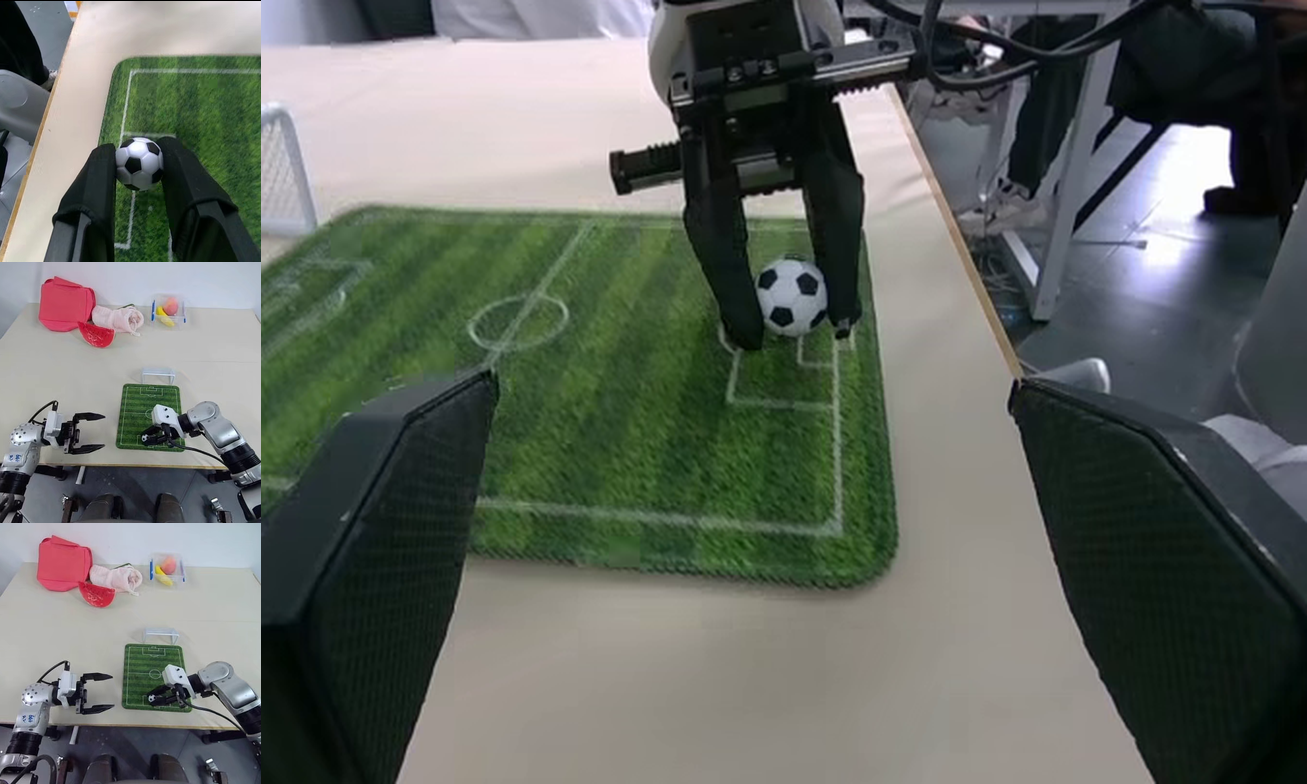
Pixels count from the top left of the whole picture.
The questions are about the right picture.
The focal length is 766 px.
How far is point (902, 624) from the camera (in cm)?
15.0
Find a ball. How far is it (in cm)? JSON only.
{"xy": [793, 298], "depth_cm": 23.0}
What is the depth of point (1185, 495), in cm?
6.9
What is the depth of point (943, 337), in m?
0.24
